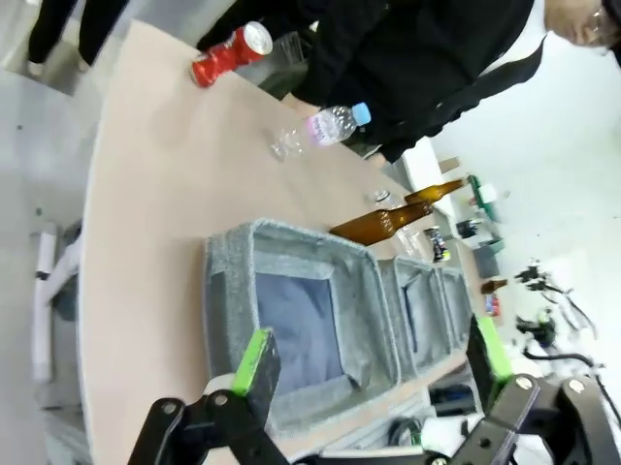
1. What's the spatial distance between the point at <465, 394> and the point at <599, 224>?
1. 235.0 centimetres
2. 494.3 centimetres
1
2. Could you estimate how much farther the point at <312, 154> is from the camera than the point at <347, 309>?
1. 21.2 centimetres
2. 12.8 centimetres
2
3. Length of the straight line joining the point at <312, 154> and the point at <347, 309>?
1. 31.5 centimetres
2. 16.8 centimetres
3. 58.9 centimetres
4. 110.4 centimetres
1
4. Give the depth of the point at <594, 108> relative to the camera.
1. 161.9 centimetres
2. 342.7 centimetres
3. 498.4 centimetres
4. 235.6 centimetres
4
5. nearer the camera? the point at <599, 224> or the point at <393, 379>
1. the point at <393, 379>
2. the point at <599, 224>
1
